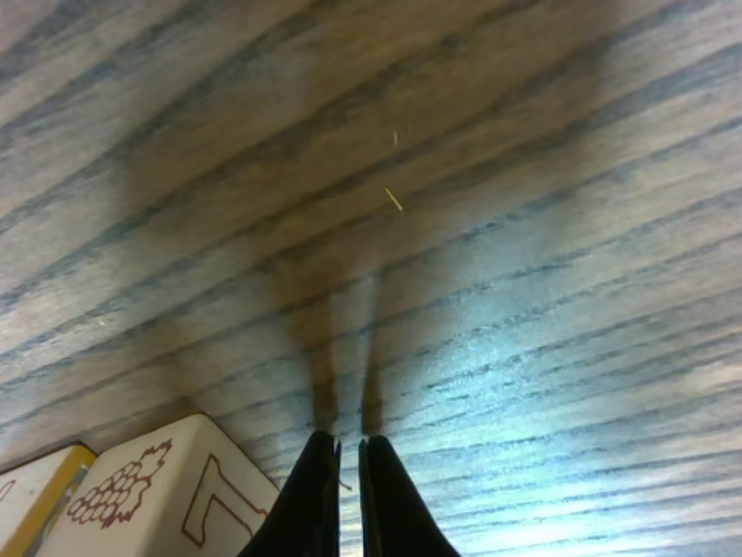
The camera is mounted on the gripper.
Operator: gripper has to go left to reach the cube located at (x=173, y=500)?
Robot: Yes.
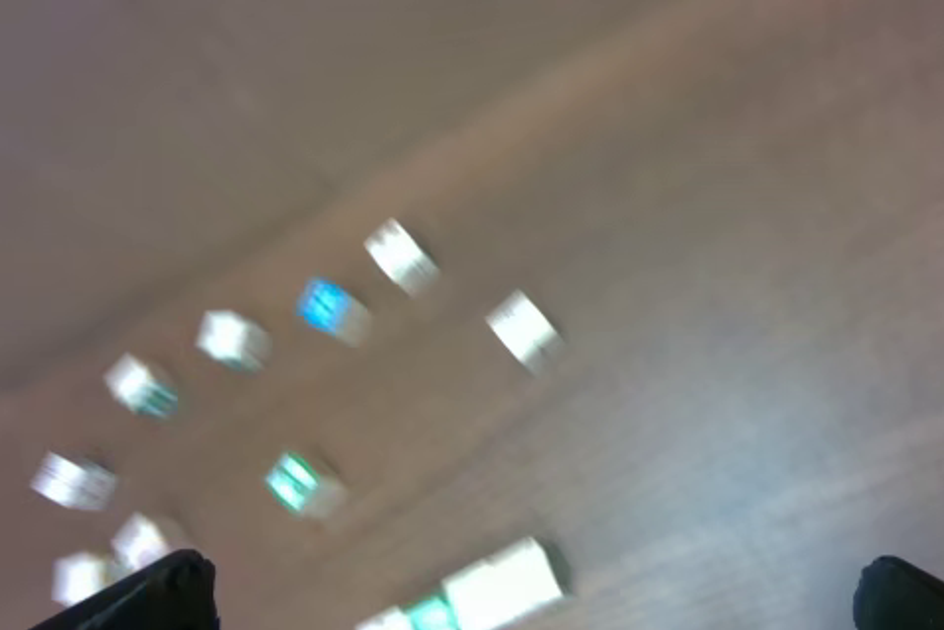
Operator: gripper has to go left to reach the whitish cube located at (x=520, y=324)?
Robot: Yes.
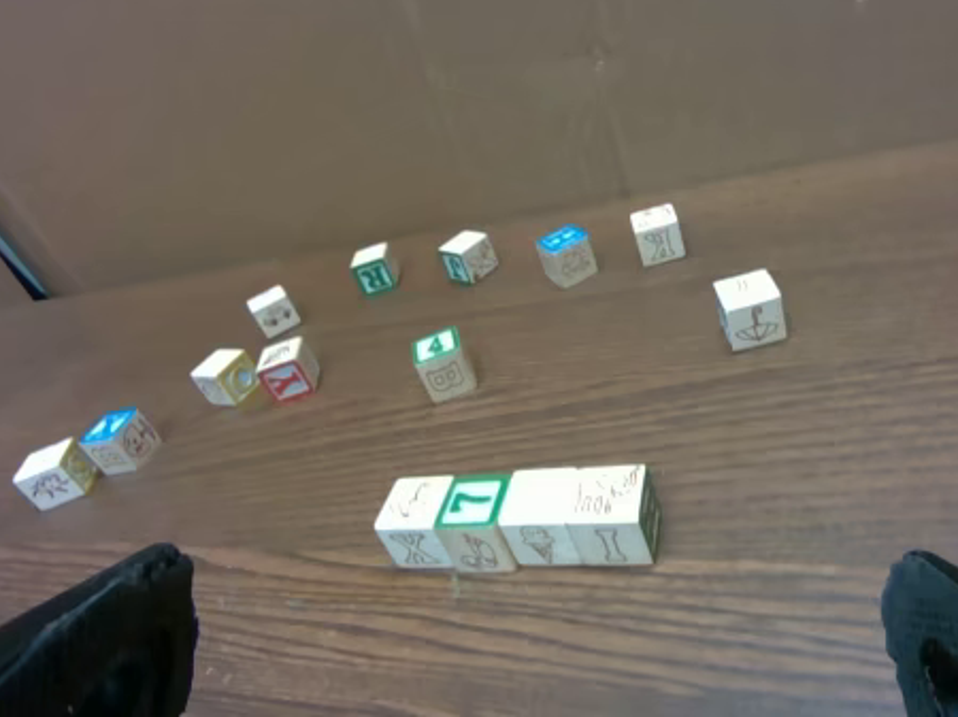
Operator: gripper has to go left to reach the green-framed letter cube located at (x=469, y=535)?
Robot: Yes.
